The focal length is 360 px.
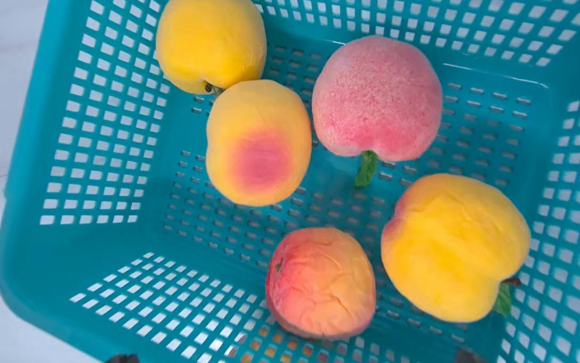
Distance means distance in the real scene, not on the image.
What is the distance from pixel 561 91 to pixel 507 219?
0.10m

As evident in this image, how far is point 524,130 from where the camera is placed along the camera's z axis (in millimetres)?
245

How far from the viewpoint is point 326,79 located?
218 millimetres

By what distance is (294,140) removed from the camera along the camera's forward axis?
22.3 centimetres

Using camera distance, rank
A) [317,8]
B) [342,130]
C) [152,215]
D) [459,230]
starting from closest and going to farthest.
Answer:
[459,230], [342,130], [317,8], [152,215]

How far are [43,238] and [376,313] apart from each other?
0.24 metres

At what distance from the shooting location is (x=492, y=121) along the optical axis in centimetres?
25.2

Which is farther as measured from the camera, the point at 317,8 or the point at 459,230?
the point at 317,8

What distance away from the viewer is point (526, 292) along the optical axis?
0.740ft

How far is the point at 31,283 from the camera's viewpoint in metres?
0.24

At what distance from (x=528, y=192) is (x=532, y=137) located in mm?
36

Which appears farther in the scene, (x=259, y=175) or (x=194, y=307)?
(x=194, y=307)

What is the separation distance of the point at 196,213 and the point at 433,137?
0.20 metres

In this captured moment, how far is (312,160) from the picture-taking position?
11.17 inches

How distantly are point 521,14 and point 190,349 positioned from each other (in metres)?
0.27

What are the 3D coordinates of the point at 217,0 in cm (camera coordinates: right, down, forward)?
(-4.8, -11.2, 23.5)

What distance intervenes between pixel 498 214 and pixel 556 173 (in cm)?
7.2

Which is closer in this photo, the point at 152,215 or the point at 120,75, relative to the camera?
the point at 120,75

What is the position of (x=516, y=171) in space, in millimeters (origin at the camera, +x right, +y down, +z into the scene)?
(158, -7, 246)

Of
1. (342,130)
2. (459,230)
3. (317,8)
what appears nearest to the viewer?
(459,230)

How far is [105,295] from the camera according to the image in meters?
0.25

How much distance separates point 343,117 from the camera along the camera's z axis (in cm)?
21.1

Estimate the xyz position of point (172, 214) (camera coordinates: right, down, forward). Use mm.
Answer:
(-103, 26, 315)
